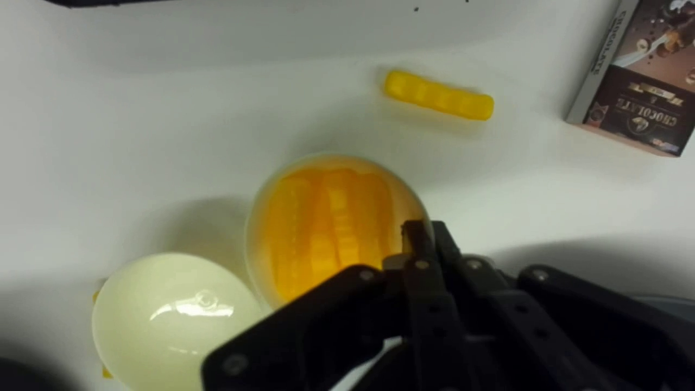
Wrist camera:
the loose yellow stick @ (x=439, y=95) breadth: 13 millimeters
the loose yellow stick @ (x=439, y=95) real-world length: 53 millimeters
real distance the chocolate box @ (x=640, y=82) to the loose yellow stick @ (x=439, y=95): 86 millimeters
